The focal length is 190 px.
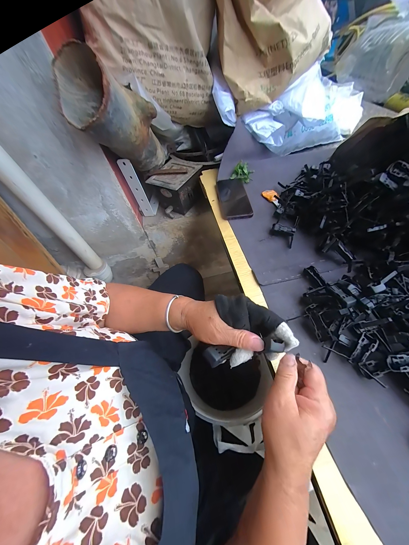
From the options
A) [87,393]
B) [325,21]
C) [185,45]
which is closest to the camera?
[87,393]

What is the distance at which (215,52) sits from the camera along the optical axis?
540mm

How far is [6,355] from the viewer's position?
0.153 meters

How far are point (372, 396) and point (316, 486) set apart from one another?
135mm

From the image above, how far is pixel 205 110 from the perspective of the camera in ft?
1.802

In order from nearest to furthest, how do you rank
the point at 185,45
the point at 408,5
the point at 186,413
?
the point at 186,413 → the point at 185,45 → the point at 408,5

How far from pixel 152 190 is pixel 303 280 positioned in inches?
22.68

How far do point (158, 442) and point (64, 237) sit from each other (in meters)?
0.582

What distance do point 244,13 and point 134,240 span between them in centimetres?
62.1

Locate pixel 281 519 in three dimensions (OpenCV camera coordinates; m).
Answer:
(0.070, 0.223, 0.168)

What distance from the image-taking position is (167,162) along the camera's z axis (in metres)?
0.627

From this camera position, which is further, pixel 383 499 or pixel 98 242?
pixel 98 242

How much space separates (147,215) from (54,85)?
363 mm

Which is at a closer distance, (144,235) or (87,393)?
(87,393)

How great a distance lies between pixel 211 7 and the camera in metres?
0.437

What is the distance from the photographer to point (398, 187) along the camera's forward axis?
33.2cm

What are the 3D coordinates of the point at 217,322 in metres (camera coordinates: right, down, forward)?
(0.016, 0.063, 0.234)

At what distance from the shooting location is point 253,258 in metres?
0.399

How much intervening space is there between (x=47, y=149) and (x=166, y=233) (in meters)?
0.367

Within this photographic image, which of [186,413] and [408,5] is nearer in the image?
[186,413]

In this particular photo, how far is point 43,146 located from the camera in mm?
411

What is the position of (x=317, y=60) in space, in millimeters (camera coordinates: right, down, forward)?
(355, -667, 583)
